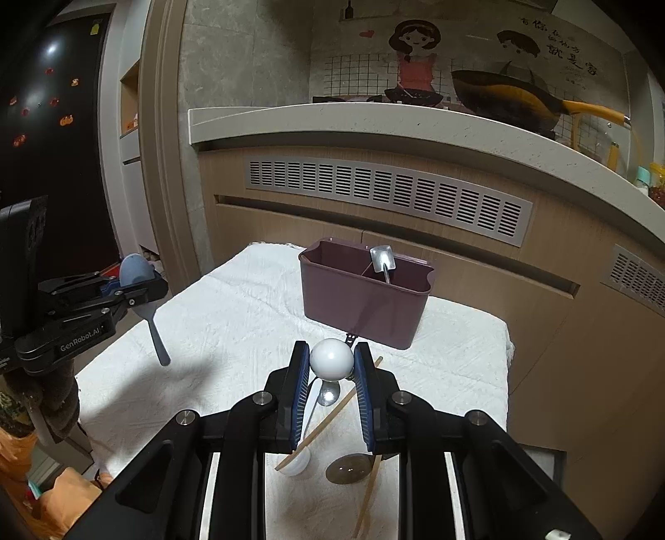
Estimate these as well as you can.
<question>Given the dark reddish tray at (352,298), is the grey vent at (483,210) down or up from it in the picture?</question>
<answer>Up.</answer>
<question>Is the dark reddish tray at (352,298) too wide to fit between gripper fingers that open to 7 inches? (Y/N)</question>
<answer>N.</answer>
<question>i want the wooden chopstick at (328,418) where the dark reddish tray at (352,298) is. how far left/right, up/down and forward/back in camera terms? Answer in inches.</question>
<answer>1.2 inches to the right, 5.3 inches up, 3.4 inches forward.</answer>
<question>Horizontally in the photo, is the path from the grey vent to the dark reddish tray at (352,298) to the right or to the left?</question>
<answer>Left.</answer>
